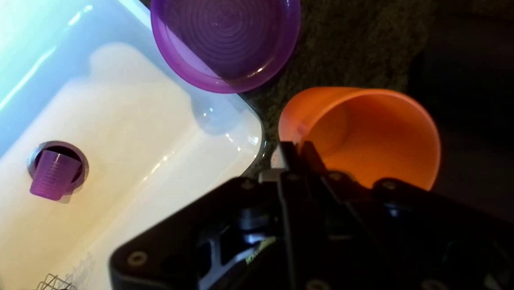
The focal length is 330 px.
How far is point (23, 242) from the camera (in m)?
0.693
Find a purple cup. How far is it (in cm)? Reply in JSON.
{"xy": [55, 176], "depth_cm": 65.2}
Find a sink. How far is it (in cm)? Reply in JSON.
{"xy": [126, 111], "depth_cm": 65.0}
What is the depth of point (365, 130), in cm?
22.1
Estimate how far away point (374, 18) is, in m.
0.460
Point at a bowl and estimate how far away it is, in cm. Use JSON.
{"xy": [226, 26], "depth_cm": 42.4}
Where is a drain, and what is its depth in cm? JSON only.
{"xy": [70, 151], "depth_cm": 65.8}
